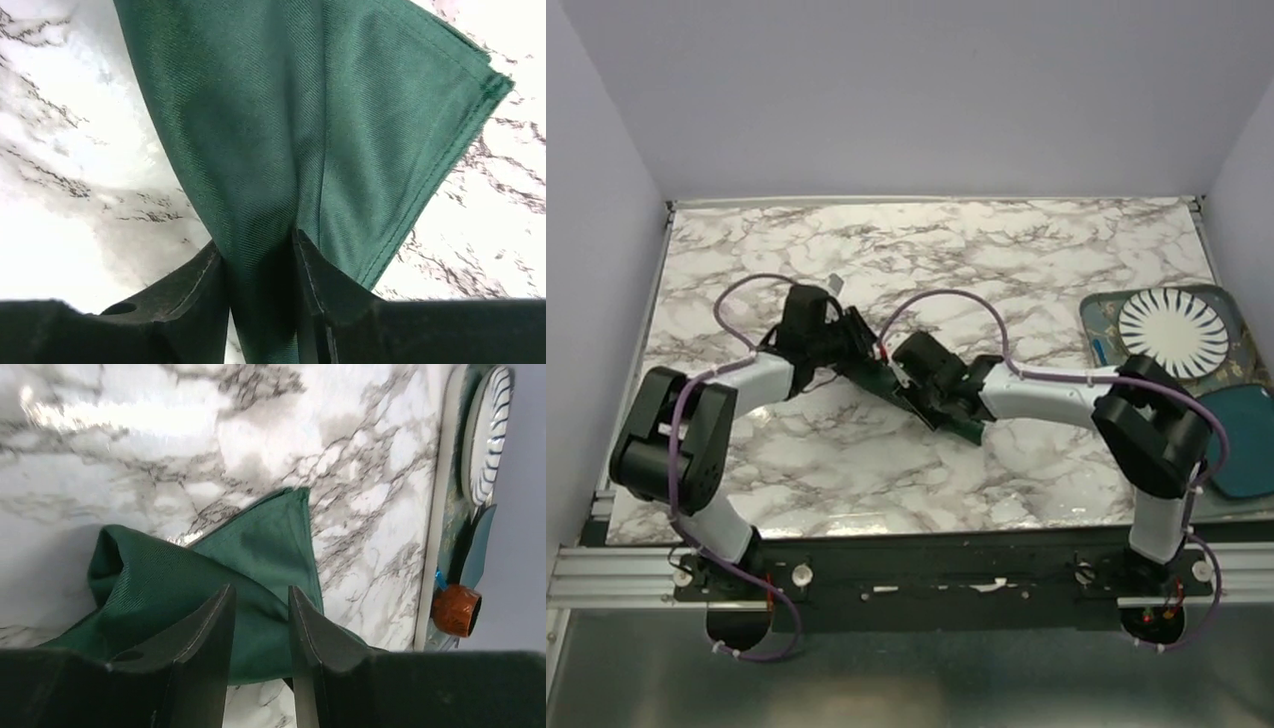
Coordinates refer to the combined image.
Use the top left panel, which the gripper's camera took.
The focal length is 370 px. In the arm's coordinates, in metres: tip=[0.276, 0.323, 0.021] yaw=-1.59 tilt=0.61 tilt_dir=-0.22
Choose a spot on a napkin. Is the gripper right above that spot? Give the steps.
Napkin: at (284, 122)
Going straight down, the gripper lands at: (261, 238)
Offset right in the image ≈ 0.008 m
Offset up in the image ≈ 0.046 m
Image right, in the arm's axes = (cos(yaw), sin(yaw)) = (cos(-1.59), sin(-1.59)) = (-0.019, -1.000)
Image up, in the arm's axes = (-sin(yaw), cos(yaw)) = (1.000, -0.019)
Move = offset right × image right + offset up × image up = 0.008 × (-0.019, -1.000) + 0.046 × (1.000, -0.019) = (0.046, -0.009) m
Goal = tip + move = (0.276, 0.323) + (0.046, -0.009) = (0.322, 0.314) m
Distance to move = √(0.046² + (-0.009)²) = 0.047 m
Lined up (within 0.02 m)? 0.047 ≥ 0.02, so no
